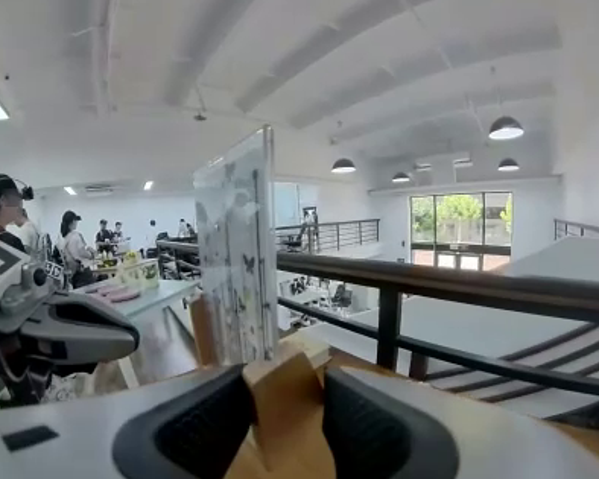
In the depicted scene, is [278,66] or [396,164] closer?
[278,66]

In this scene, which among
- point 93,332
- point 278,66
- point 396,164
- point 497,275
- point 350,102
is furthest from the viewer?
point 396,164

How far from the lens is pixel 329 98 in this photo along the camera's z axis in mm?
4338

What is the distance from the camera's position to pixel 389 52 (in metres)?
2.97

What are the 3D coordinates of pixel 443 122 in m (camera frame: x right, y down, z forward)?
(3.320, -2.734, 4.575)

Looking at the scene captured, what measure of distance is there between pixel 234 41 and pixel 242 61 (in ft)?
1.56

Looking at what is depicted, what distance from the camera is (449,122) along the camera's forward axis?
4.55m

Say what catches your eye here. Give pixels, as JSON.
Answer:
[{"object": "card stand", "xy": [234, 241]}]

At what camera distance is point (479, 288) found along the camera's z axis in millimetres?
441

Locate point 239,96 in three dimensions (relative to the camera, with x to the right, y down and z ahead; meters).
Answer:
(-1.169, -2.854, 4.105)

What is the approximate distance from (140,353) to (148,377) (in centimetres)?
50.7

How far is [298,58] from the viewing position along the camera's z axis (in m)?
3.19

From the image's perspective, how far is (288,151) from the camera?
5.49 meters

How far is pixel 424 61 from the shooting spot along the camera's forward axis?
10.010 feet

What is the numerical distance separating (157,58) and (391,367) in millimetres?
4194

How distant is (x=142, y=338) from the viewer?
2.21 meters

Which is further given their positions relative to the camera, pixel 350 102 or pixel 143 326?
pixel 350 102

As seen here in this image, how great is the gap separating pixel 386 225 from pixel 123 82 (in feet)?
21.88
